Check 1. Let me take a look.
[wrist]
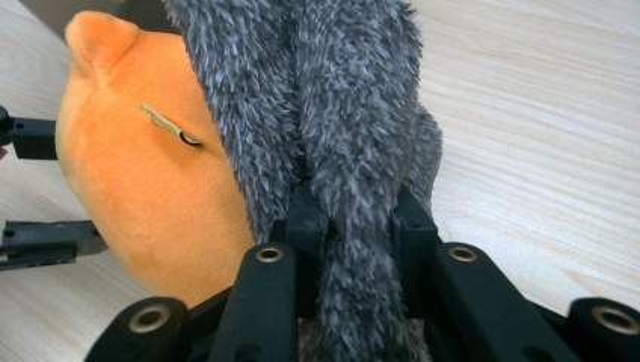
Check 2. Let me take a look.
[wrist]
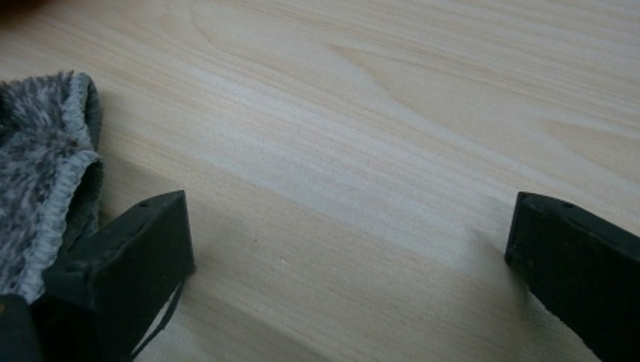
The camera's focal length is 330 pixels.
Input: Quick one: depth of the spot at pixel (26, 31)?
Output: 14.1 centimeters
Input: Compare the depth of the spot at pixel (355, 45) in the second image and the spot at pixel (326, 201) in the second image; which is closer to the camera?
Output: the spot at pixel (326, 201) in the second image
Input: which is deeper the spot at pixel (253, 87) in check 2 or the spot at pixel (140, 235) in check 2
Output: the spot at pixel (253, 87) in check 2
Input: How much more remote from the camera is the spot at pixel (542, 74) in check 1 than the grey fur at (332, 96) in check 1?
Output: 16.9 centimeters
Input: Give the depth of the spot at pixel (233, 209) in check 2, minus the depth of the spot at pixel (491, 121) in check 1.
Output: -13.1 centimeters
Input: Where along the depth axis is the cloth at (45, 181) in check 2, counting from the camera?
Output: 8.0 centimeters
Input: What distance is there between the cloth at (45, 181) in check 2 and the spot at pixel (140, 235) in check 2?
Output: 3.9 centimeters
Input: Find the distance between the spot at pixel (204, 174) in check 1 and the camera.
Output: 10.0 centimeters
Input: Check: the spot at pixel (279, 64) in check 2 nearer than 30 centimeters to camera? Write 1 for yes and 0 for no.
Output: 1
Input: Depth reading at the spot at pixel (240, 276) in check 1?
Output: 6.3 centimeters
